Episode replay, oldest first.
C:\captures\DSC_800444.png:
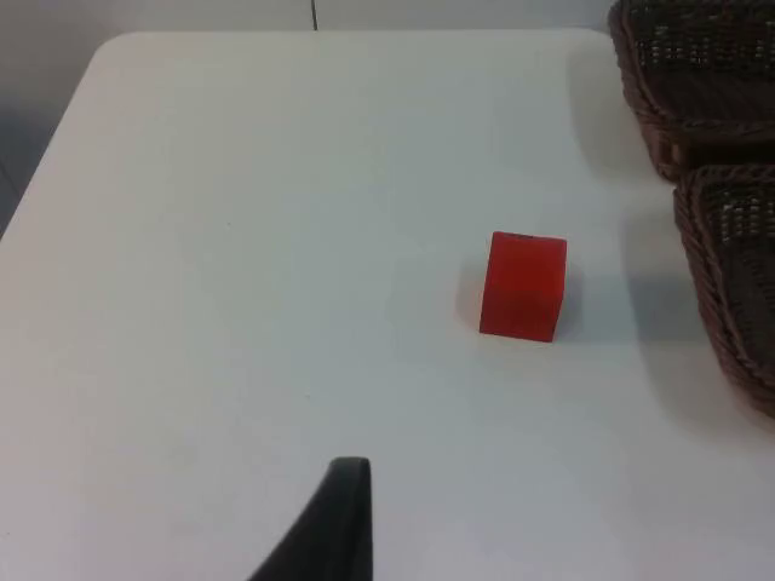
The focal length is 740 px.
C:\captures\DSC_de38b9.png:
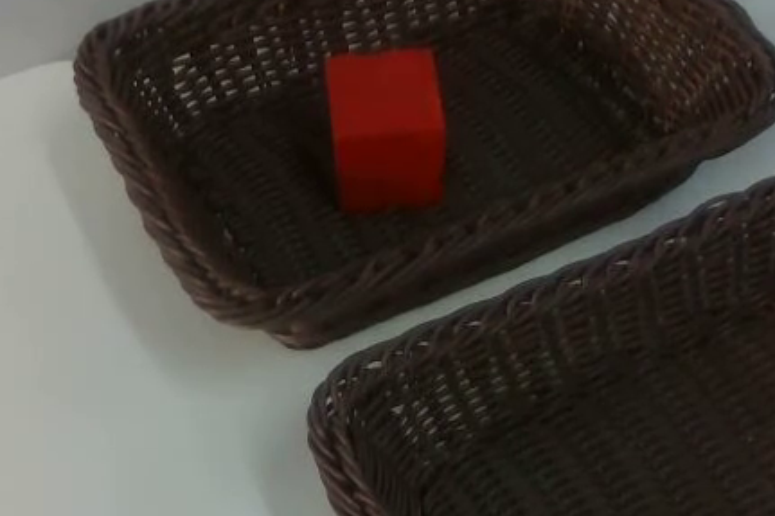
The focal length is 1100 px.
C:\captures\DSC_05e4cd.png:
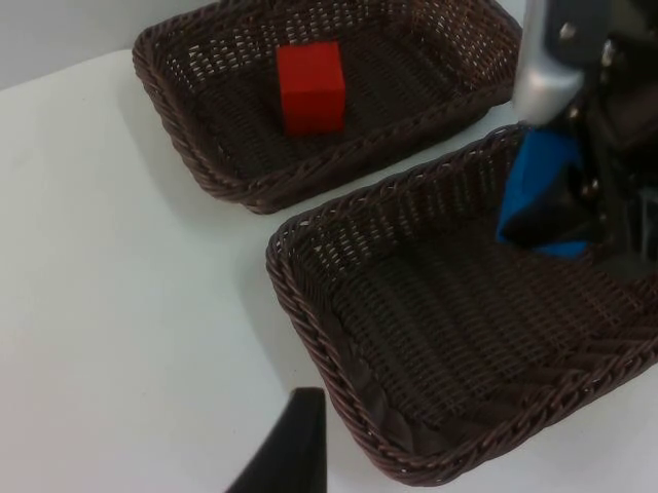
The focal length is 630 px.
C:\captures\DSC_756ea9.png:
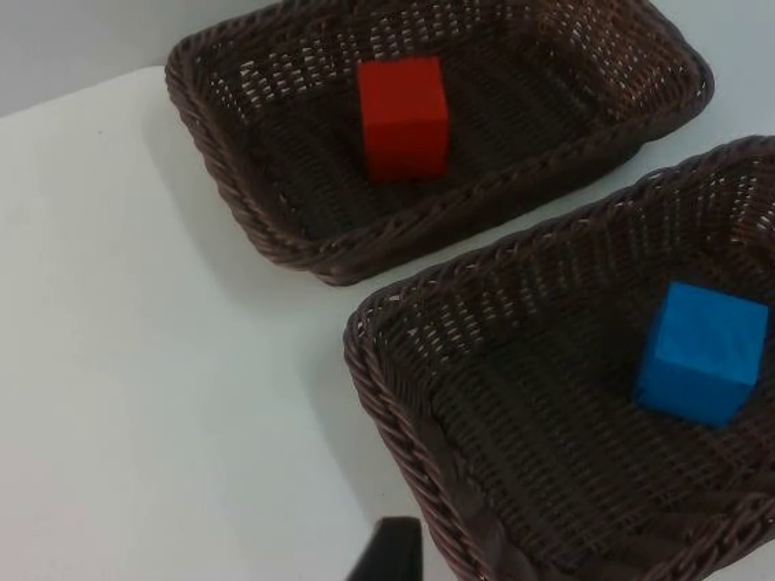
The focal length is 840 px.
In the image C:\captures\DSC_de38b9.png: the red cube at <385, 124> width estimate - 4.9 cm
